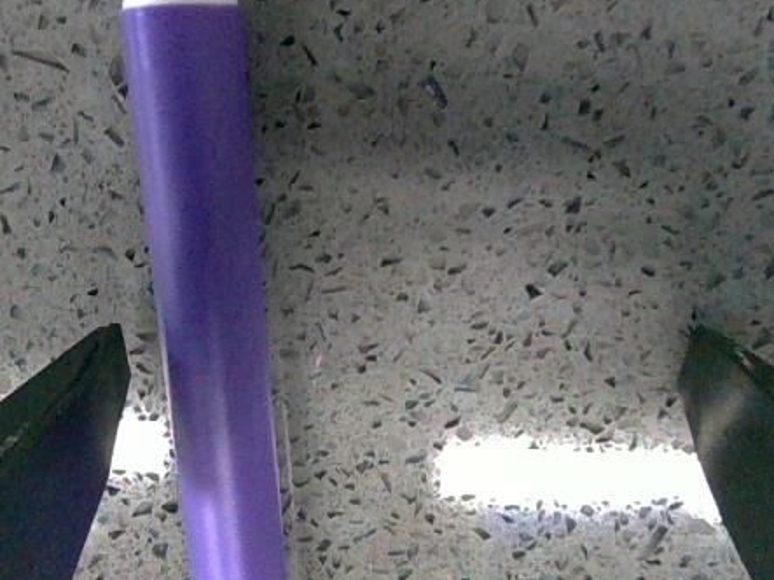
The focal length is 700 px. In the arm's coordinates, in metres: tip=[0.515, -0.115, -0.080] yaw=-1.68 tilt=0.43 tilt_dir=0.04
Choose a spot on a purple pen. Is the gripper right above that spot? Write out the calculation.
Purple pen: at (182, 21)
Going straight down, the gripper lands at: (395, 350)
Error right in the picture ≈ -0.028 m
Error up in the picture ≈ 0.045 m
Picture right, in the arm's axes = (cos(yaw), sin(yaw)) = (cos(-1.68), sin(-1.68)) = (-0.109, -0.994)
Picture up, in the arm's axes = (-sin(yaw), cos(yaw)) = (0.994, -0.109)
Move = error right * picture right + error up * picture up = -0.028 * (-0.109, -0.994) + 0.045 * (0.994, -0.109) = (0.048, 0.023) m
New position = tip + move = (0.515, -0.115) + (0.048, 0.023) = (0.563, -0.092) m
Length of the move = sqrt(0.048^2 + 0.023^2) = 0.053 m
Lined up (within 0.02 m)? 0.053 >= 0.02, so no
